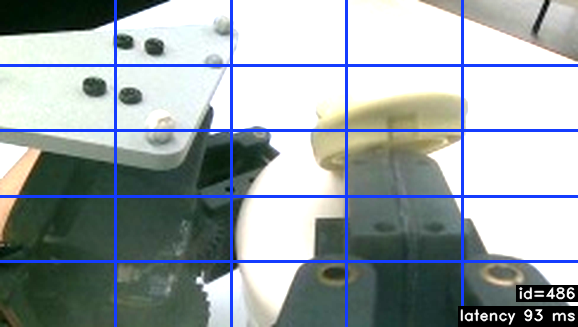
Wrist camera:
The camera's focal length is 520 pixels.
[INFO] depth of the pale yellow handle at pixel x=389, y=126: 106 millimetres
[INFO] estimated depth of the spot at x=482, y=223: 127 millimetres
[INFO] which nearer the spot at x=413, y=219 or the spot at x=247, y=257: The spot at x=413, y=219
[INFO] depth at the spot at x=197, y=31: 137 millimetres
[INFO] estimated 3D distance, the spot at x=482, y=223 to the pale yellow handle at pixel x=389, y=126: 42 millimetres
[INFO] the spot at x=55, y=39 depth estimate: 117 millimetres
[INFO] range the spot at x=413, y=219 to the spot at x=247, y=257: 61 millimetres
